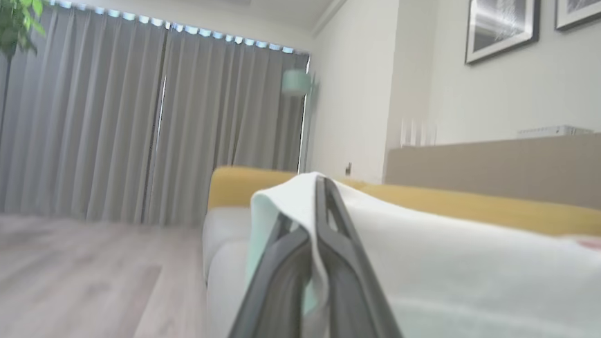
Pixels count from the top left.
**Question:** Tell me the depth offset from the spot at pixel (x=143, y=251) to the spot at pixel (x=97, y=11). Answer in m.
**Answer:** The spot at pixel (x=97, y=11) sits 0.85m further back.

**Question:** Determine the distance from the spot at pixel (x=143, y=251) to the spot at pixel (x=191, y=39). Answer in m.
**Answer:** Roughly 2.22m in a straight line.

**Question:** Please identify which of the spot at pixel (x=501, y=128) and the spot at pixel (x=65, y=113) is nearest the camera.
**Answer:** The spot at pixel (x=501, y=128) is closer.

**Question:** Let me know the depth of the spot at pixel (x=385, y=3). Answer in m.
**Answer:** Roughly 2.17m.

